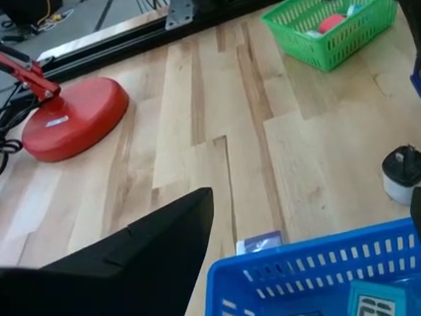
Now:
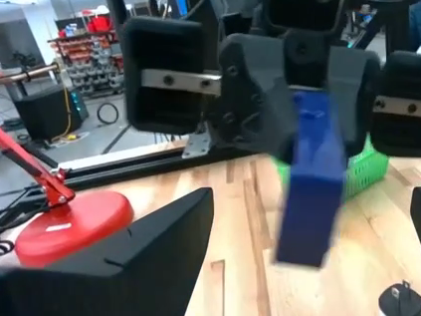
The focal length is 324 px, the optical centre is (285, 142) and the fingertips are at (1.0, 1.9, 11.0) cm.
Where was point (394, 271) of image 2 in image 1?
[401, 129]
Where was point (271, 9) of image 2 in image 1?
out of view
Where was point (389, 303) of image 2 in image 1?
[393, 166]
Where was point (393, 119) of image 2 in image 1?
out of view
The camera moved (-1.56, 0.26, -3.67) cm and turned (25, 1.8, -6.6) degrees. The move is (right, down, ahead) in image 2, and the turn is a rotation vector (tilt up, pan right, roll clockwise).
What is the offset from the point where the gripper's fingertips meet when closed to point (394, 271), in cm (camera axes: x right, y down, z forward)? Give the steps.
In image 1: (401, 129)
Lens distortion: small
Corrected for the turn = (401, 129) rotated by (-25, -1.8, 6.6) degrees = (392, 291)
Disparity in y = 291 − 271 = 20 px
Pixels from centre = 291 − 142 = 149 px
Depth = (focal length × move down − pixels from centre × move ahead) / disparity = (324 × 0.26 − 149 × (-3.67)) / 20 = (84.24 − (-546.83)) / 20 = 631.07 / 20 = 31.6 cm
Right of the camera = (x − centre x) × depth / focal length = (394 − 285) × 31.6 / 324 = 10.6 cm
Down from the camera = (y − centre y) × depth / focal length = (271 − 142) × 31.6 / 324 = 12.6 cm
From the fingertips = (right, down, depth) − fingertips = (10.6, 12.6, 31.6) − (1.0, 1.9, 11.0) = (9.6, 10.7, 20.6) cm
If I closed now, would that point be between the fingertips? no
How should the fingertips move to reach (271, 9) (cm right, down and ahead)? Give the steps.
In image 1: out of view, so can't triangulate
Depth ≈ 18.8 cm
Right of the camera = (x − centre x) × depth / focal length = (271 − 285) × 18.8 / 324 = -0.8 cm
Down from the camera = (y − centre y) × depth / focal length = (9 − 142) × 18.8 / 324 = -7.7 cm
From the fingertips = (right, down, depth) − fingertips = (-0.8, -7.7, 18.8) − (1.0, 1.9, 11.0) = (-1.8, -9.6, 7.8) cm
If I closed now, would that point be between the fingertips? no
